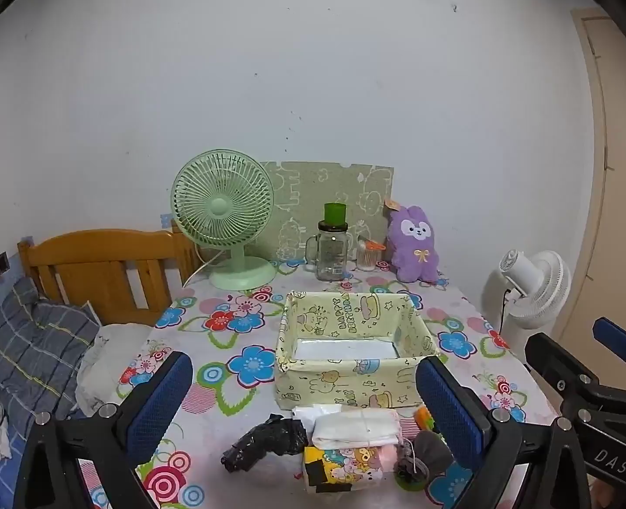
I'm wondering how far the point at column 247, row 419 is from the point at column 176, row 252. I need it in inches. -> 22.9
I'm wondering how far the point at column 359, row 65 is from the point at column 144, row 187. I need it in inches. -> 28.3
I'm wondering how far the point at column 106, row 125 is from the point at column 302, row 169. I need it in inches. -> 26.1
Depth of the point at column 302, row 169 from the viewer? I need it in inches. -> 28.3
